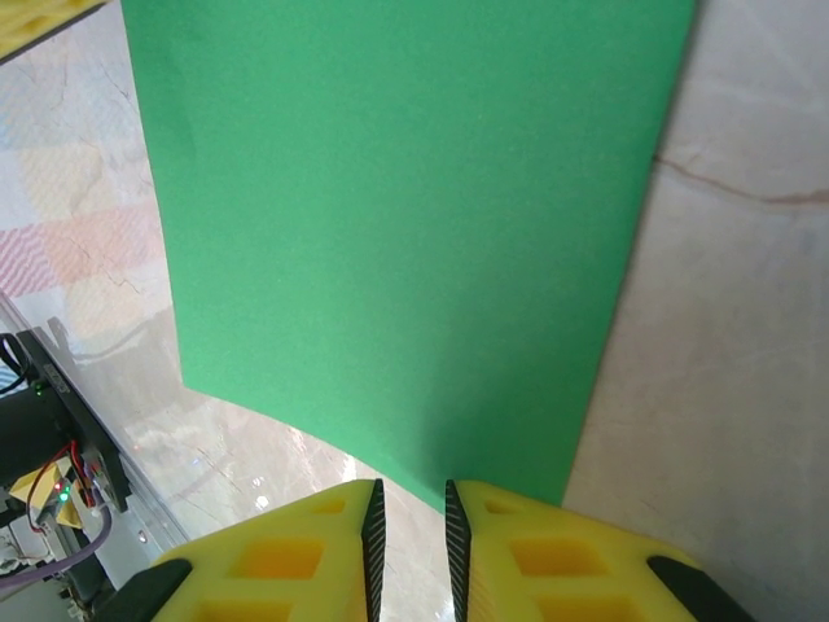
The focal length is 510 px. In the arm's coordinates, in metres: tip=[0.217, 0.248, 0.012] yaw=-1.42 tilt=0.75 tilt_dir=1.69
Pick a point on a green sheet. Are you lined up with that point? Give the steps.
Green sheet: at (402, 184)
Where the gripper would land, going straight down: (435, 489)
Gap right in the picture ≈ -0.006 m
Gap up in the picture ≈ 0.056 m
Picture right, in the arm's axes = (cos(yaw), sin(yaw)) = (cos(-1.42), sin(-1.42)) = (0.150, -0.989)
Picture up, in the arm's axes = (-sin(yaw), cos(yaw)) = (0.989, 0.150)
Move = gap right * picture right + gap up * picture up = -0.006 * (0.150, -0.989) + 0.056 * (0.989, 0.150) = (0.054, 0.014) m
Goal = tip + move = (0.217, 0.248) + (0.054, 0.014) = (0.271, 0.262) m
Length of the move = sqrt(0.054^2 + 0.014^2) = 0.056 m
Lined up (within 0.02 m)? 0.056 >= 0.02, so no
